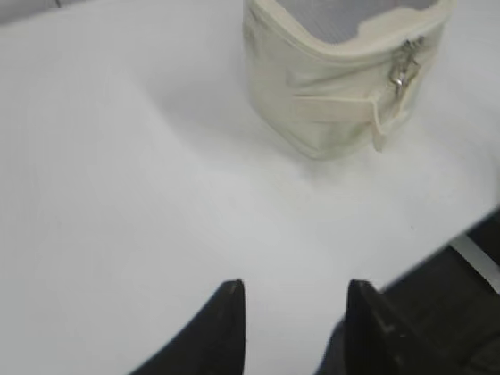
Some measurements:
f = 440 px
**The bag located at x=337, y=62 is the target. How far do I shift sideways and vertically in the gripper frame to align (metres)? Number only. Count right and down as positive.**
0.04, -0.05

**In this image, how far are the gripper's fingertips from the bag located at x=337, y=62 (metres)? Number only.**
0.28

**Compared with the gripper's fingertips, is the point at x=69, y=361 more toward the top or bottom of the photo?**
bottom

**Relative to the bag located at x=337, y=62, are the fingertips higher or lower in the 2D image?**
lower

